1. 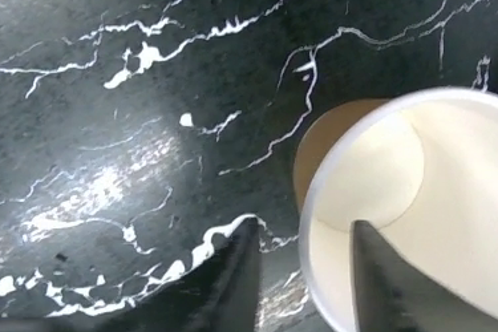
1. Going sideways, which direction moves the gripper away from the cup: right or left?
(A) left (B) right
A
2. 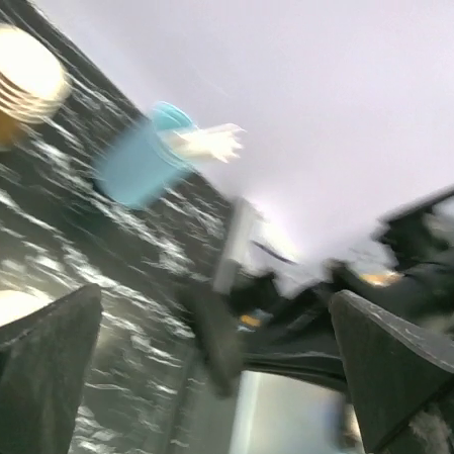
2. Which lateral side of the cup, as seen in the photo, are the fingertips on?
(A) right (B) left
A
